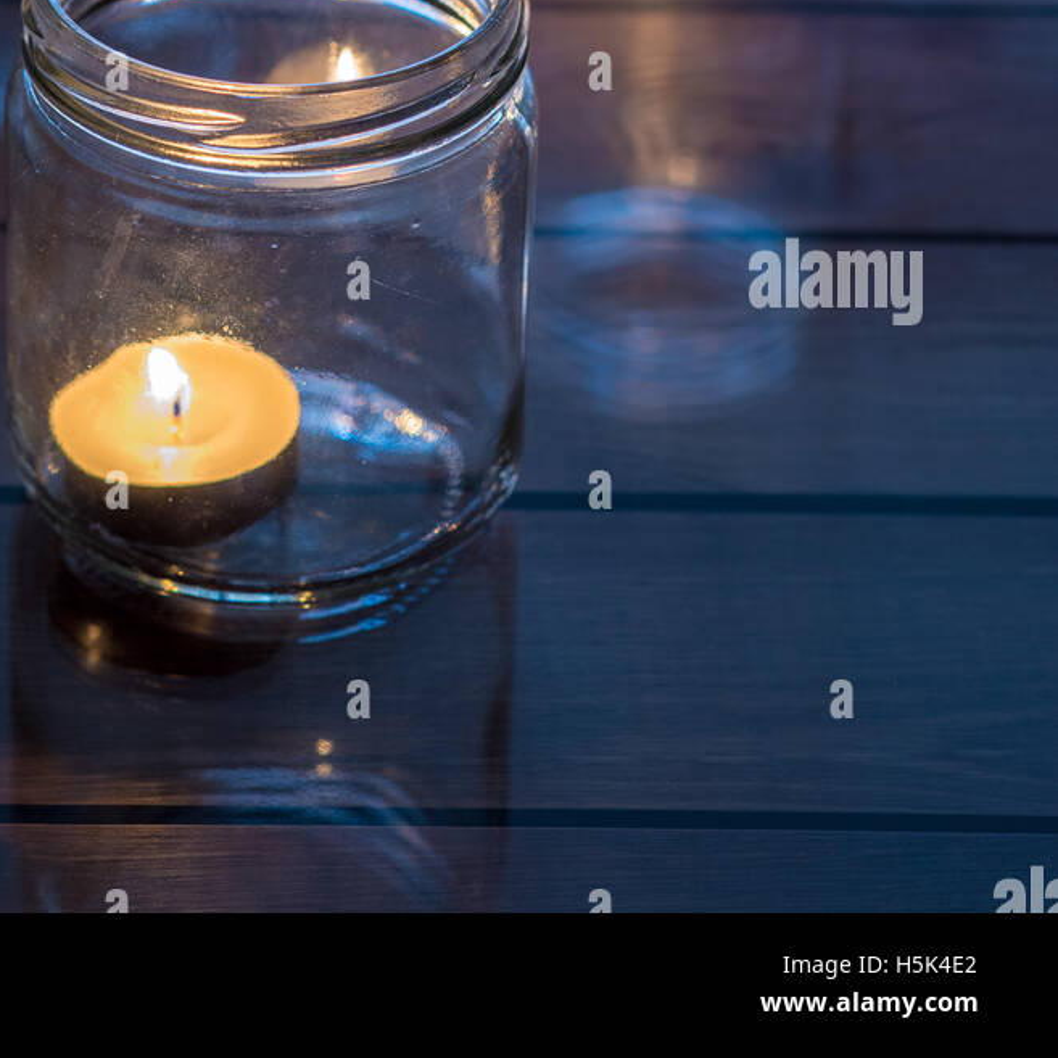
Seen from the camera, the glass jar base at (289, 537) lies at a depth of 657mm.
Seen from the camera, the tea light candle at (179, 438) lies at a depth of 652mm.
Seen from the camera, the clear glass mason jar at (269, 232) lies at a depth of 647mm.
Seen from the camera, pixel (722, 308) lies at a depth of 724mm.
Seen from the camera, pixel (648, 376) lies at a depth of 708mm.
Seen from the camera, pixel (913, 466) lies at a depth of 693mm.
